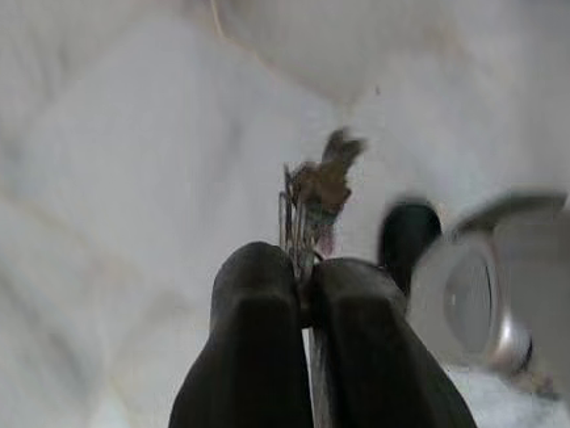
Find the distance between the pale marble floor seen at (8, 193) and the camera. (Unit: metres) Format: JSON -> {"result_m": 0.618}
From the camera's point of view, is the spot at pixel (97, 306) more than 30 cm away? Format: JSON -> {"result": true}
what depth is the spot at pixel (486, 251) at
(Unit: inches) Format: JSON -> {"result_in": 10.3}
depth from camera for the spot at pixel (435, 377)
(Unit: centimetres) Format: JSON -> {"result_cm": 6.6}
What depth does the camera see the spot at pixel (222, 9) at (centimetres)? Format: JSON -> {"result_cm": 60.1}
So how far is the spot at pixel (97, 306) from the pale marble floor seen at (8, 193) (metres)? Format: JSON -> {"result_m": 0.171}
